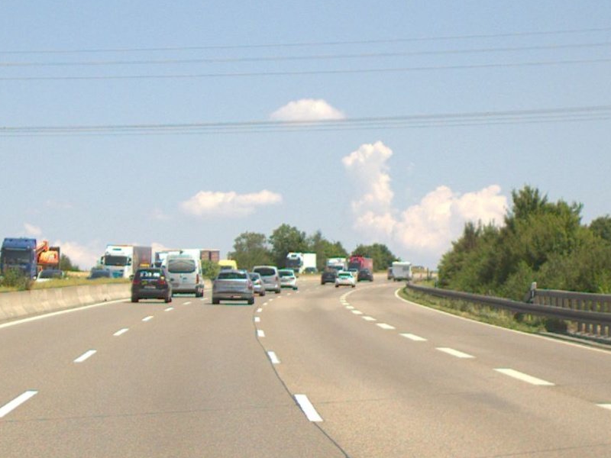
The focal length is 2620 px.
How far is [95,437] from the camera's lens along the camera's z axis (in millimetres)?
24724

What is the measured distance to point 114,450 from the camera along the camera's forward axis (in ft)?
76.1

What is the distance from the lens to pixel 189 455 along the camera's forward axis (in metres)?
22.5

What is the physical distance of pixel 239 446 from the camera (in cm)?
2384

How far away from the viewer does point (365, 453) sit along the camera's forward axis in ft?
77.0

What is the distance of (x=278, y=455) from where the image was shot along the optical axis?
2276 cm

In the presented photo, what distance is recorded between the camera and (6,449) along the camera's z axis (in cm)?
2300
